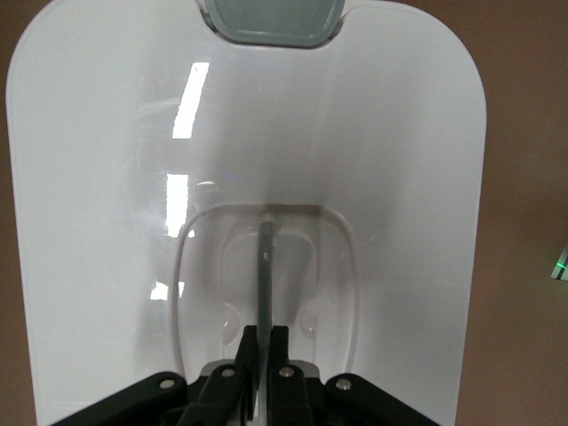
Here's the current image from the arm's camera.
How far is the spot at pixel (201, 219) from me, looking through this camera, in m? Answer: 0.210 m
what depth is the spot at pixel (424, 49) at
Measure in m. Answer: 0.204 m
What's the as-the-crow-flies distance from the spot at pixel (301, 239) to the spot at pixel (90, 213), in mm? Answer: 126 mm
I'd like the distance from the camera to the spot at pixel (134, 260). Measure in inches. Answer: 8.2 in
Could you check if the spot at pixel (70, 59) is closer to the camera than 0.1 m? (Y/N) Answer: N
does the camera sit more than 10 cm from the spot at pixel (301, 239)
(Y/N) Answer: Y
